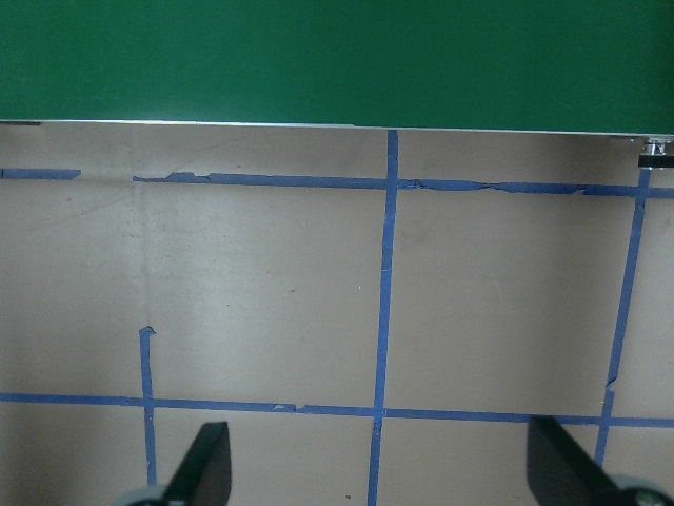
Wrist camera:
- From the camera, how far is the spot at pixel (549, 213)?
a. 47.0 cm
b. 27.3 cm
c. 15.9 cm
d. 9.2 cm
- a
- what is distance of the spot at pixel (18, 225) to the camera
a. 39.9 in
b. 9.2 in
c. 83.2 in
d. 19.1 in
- d
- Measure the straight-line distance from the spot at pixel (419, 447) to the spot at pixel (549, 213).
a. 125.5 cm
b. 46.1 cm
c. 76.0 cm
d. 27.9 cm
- d
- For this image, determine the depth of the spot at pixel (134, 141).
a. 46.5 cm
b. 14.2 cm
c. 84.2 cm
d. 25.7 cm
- a
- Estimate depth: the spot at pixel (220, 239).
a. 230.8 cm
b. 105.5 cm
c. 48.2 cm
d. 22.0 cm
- c
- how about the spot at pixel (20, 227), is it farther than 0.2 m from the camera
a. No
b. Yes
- b
